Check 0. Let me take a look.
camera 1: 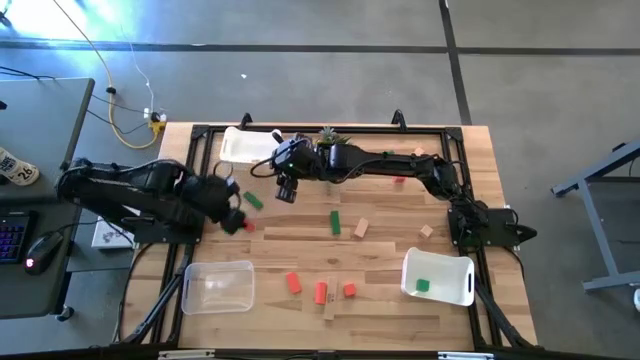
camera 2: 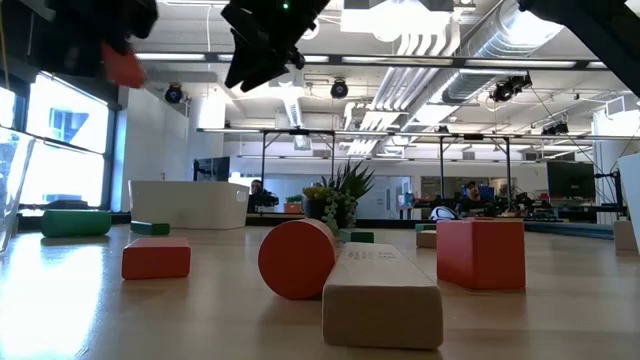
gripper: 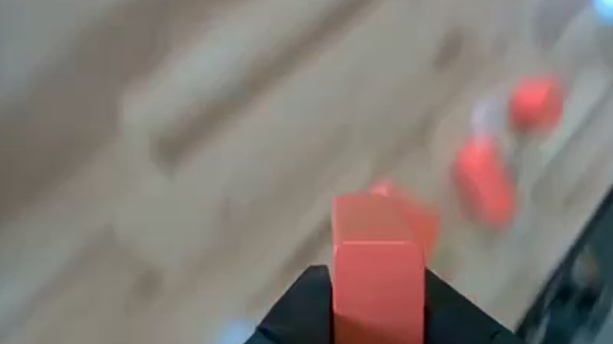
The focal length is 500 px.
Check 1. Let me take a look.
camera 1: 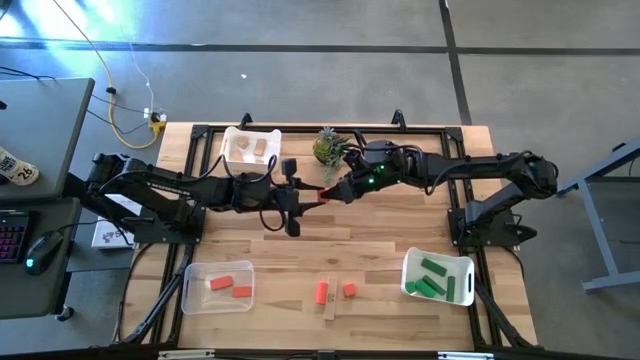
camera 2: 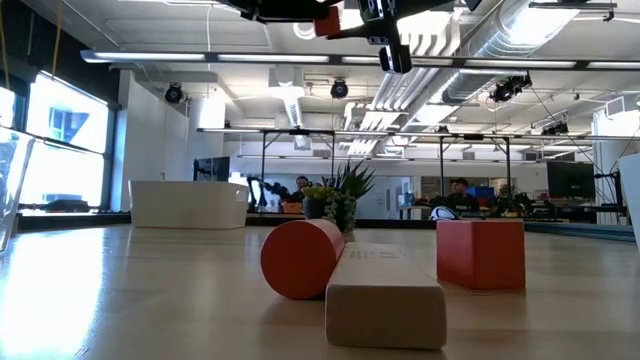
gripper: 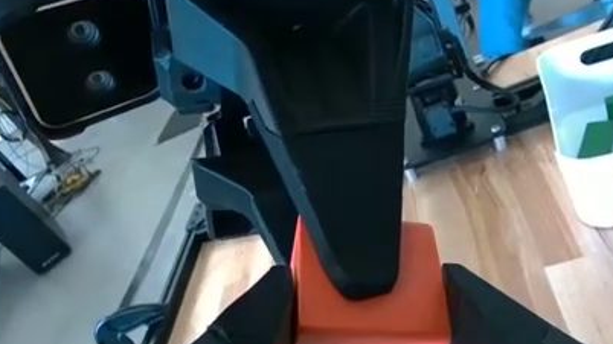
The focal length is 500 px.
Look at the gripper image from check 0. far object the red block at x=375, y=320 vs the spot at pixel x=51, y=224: The spot at pixel x=51, y=224.
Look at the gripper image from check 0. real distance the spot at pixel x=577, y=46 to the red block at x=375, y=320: 47.8 centimetres.
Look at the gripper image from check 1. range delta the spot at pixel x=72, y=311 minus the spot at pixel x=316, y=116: 264.6 centimetres.
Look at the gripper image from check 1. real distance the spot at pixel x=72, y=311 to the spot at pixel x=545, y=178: 285.1 centimetres.
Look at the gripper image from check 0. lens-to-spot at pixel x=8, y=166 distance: 23.0 centimetres.
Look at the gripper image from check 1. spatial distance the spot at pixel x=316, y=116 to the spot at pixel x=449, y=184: 47.6 centimetres.
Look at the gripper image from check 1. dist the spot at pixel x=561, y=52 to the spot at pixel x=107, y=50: 49.3 centimetres.
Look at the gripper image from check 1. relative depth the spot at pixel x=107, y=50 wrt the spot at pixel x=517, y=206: -32.1 centimetres.
